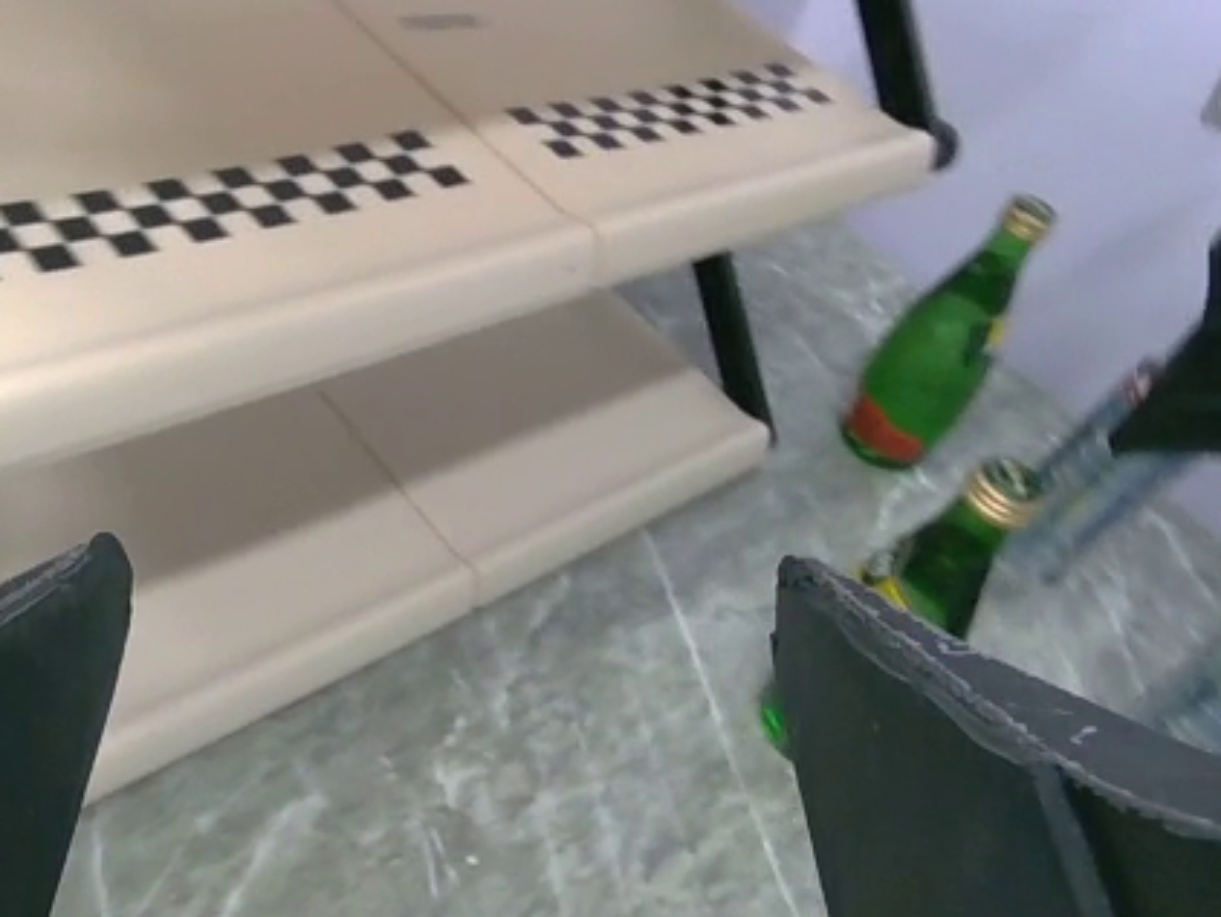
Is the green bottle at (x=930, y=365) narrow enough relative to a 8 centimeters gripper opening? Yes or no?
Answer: yes
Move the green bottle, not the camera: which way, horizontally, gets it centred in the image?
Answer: left
